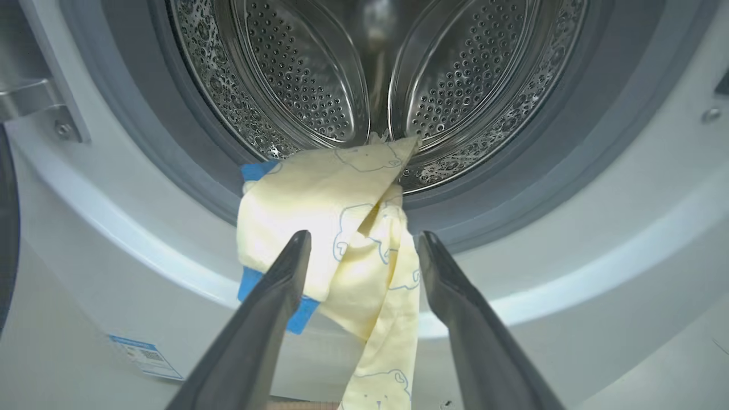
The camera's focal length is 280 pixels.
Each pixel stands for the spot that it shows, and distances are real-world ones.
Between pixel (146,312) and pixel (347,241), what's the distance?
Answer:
It comes to 0.247 metres.
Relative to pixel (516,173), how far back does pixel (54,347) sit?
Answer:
0.238 metres more distance.
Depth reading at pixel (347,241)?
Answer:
0.189 metres or so.
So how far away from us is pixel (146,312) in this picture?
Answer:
Roughly 0.280 metres.
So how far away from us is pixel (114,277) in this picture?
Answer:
It's about 0.250 metres away.
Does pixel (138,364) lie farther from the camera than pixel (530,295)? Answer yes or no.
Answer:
Yes.
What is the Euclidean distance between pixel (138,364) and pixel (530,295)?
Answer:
About 0.491 metres apart.
